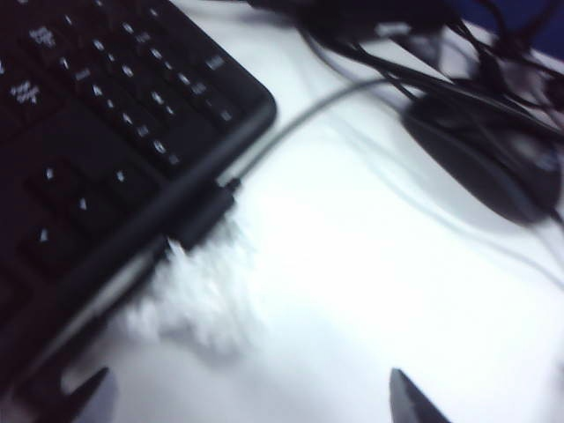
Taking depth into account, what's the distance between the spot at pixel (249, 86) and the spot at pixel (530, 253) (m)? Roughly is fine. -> 0.19 metres.
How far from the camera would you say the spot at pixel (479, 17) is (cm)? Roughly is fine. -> 42 centimetres.
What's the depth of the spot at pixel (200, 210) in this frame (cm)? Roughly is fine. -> 19 centimetres.
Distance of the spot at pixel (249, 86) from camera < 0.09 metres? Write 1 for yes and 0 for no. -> 0
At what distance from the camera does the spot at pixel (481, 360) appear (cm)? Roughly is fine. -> 20 centimetres.
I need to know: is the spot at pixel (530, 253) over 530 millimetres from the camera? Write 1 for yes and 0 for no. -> 0
